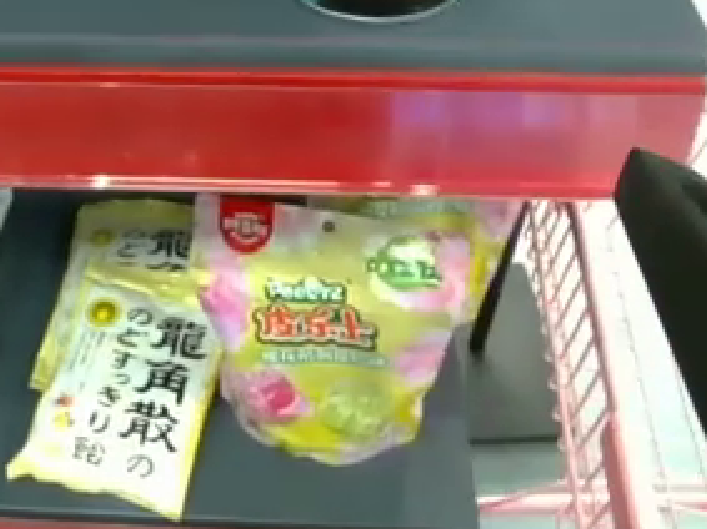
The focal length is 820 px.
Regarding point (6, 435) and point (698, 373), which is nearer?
point (698, 373)

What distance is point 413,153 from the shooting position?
0.872ft

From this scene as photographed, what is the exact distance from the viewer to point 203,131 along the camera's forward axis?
0.256 meters

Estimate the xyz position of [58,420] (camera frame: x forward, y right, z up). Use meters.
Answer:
(0.593, -0.218, -0.116)

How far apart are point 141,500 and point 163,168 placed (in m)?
0.385

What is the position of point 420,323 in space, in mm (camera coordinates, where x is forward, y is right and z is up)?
(517, 39, -35)

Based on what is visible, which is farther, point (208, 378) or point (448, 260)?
point (208, 378)

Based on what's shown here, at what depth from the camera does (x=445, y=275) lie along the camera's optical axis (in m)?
0.504

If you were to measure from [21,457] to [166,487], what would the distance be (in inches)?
4.30

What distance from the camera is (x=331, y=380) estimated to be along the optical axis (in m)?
0.562

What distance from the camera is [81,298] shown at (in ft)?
2.140

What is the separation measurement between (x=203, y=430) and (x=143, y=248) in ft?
0.563

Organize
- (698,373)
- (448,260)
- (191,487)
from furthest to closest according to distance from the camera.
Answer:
(191,487) → (448,260) → (698,373)

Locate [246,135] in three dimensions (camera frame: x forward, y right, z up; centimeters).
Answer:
(25.8, -3.5, 4.1)

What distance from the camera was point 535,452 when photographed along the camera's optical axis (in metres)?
1.195

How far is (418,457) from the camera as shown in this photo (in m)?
0.630

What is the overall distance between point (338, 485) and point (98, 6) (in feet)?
1.428

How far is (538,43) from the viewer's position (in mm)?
260

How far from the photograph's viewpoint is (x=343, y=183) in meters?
0.268

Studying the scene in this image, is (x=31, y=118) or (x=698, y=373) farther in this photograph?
(x=31, y=118)

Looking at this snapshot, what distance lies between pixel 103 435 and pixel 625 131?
451mm

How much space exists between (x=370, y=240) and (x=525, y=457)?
769mm

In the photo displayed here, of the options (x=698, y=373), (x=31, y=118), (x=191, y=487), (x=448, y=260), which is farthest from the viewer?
(x=191, y=487)
